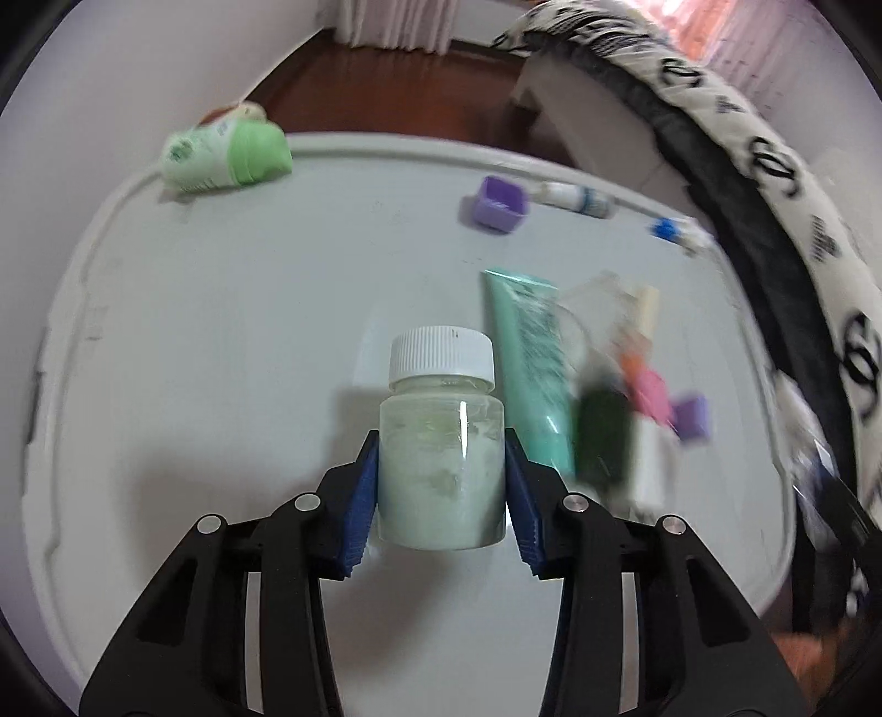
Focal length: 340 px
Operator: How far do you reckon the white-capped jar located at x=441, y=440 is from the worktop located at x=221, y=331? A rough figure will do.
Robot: around 129 mm
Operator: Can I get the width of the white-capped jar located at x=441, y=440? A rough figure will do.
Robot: around 39 mm
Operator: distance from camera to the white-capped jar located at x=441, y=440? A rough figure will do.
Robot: around 95 mm
